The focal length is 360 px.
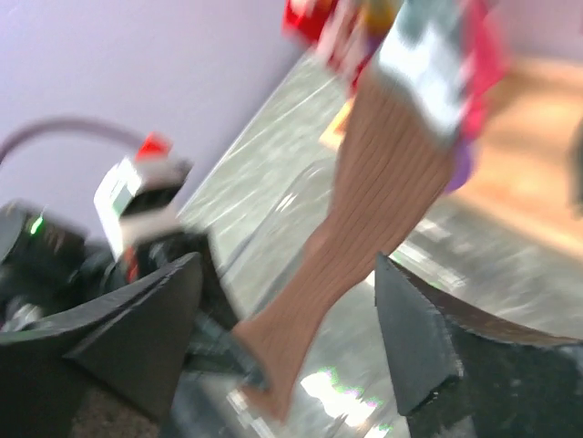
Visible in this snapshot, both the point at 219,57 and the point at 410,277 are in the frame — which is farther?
the point at 219,57

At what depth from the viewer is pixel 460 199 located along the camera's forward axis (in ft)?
1.594

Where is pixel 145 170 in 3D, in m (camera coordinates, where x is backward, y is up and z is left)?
(-0.235, 0.031, 0.101)

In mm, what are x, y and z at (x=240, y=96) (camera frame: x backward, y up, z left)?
(-801, 271, 131)

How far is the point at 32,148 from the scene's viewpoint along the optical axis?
584 millimetres

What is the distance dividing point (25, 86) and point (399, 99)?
612 mm

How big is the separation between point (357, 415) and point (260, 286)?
25.1 cm

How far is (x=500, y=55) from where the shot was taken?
1.537ft

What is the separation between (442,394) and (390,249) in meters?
0.129

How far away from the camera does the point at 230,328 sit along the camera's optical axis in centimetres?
25.6

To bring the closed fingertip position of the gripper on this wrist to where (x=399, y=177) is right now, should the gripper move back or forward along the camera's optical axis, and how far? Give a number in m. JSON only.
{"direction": "forward", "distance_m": 0.039}

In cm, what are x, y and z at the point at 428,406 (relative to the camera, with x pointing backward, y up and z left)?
(-8.5, -4.5, -3.1)

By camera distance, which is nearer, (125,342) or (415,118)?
(125,342)

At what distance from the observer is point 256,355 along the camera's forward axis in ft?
0.810

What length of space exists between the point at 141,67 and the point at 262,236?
1.232 ft

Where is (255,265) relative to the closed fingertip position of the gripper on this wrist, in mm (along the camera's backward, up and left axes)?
(-495, -69, 72)

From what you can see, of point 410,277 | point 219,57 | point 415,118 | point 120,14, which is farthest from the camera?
point 219,57

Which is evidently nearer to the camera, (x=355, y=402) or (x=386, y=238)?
(x=386, y=238)

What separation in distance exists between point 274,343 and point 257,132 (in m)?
0.611

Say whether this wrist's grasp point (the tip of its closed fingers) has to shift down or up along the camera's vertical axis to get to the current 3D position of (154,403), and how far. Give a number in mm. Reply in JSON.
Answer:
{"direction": "down", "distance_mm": 35}

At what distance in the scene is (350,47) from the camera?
0.802ft

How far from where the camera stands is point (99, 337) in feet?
0.244

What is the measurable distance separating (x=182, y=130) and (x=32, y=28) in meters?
0.288

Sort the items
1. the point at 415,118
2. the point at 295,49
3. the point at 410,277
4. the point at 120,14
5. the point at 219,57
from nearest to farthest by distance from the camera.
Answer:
the point at 410,277 < the point at 415,118 < the point at 120,14 < the point at 219,57 < the point at 295,49

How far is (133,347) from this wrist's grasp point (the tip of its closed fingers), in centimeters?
7.1

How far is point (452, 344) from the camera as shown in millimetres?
71

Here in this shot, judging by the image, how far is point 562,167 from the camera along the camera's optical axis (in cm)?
47.4
